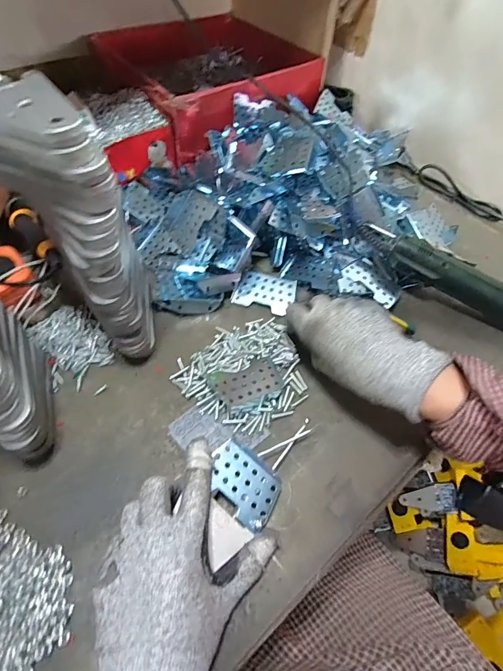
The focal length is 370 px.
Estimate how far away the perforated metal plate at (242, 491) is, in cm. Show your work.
Endpoints: (212, 452), (269, 519)
Physical size ~ 7.4 cm
Size in pixels = sqrt((269 - 212)**2 + (519 - 452)**2) = 88 px
Depth = focal length * physical size / size in pixels = 370 * 7.4 / 88 = 31.1 cm
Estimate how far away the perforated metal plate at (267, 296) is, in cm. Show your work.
Endpoints: (237, 285), (294, 300)
Physical size ~ 7.0 cm
Size in pixels = sqrt((294 - 237)**2 + (300 - 285)**2) = 59 px
Depth = focal length * physical size / size in pixels = 370 * 7.0 / 59 = 43.9 cm
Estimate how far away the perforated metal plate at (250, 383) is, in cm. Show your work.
Endpoints: (216, 395), (280, 374)
Physical size ~ 6.8 cm
Size in pixels = sqrt((280 - 216)**2 + (395 - 374)**2) = 67 px
Depth = focal length * physical size / size in pixels = 370 * 6.8 / 67 = 37.6 cm
